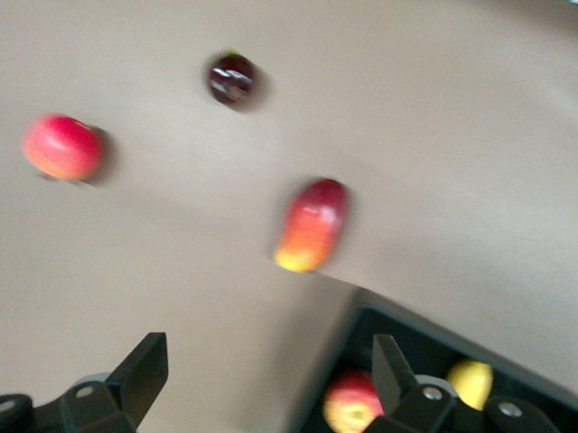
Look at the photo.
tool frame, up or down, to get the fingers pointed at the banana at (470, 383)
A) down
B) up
A)
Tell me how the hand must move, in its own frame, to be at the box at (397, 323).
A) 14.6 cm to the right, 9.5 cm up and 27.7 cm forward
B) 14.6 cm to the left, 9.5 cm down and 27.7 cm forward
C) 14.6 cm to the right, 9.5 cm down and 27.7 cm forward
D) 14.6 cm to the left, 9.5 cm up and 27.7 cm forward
C)
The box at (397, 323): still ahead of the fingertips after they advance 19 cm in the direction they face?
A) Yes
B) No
A)
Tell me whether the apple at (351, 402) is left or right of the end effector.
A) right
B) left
A)
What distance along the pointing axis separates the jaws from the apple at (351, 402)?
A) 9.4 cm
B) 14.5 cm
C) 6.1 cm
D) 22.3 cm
D)
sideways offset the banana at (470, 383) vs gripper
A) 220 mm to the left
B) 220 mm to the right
B)
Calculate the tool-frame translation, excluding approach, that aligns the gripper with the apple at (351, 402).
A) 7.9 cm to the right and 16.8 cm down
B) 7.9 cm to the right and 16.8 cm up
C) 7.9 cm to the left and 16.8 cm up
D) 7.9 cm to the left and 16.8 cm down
A)
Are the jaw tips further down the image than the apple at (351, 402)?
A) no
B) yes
A)
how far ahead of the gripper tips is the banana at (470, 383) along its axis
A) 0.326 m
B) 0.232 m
B)
